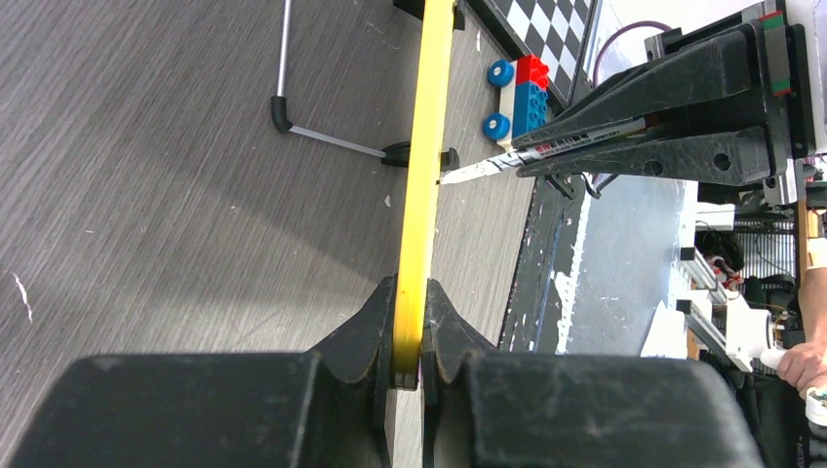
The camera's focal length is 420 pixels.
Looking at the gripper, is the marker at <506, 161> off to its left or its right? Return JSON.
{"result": "right"}
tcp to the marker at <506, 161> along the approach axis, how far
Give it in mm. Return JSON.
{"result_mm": 115}
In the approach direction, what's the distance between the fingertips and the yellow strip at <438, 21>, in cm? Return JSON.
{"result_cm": 3.0}
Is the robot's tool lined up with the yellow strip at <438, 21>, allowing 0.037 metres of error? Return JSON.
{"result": false}
